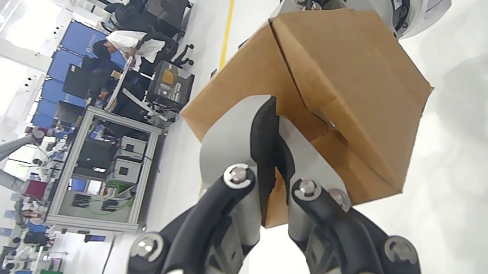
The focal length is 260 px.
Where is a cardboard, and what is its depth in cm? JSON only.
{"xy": [338, 74], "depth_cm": 10.8}
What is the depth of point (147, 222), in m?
2.724
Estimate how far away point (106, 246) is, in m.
3.531
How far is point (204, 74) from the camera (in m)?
2.943
